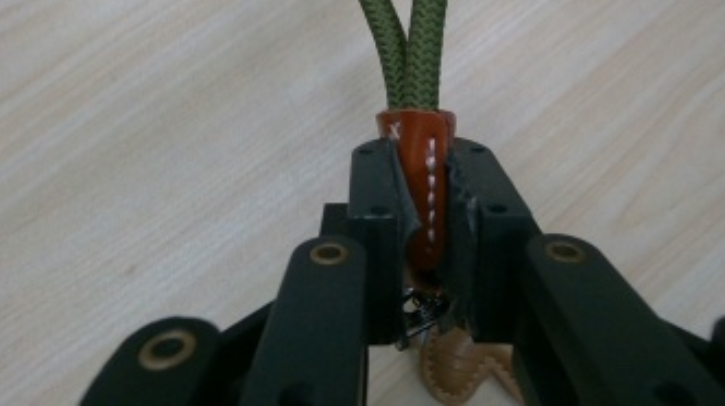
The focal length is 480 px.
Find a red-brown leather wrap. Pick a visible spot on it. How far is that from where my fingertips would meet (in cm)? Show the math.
Where the fingertips would meet: pixel (420, 175), depth ≈ 11.4 cm
Red-brown leather wrap: pixel (416, 132), depth ≈ 9.7 cm
Forward = object depth - fingertip depth = 9.7 - 11.4 = -1.7 cm
Right of the fingertips ≈ -0.2 cm
Down from the fingertips ≈ -1.0 cm
Distance = sqrt(forward^2 + right^2 + down^2) = sqrt((-1.7)^2 + (-0.2)^2 + (-1.0)^2) = 2.0 cm
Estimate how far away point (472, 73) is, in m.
0.16
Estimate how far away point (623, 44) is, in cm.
16.5
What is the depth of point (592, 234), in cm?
14.5
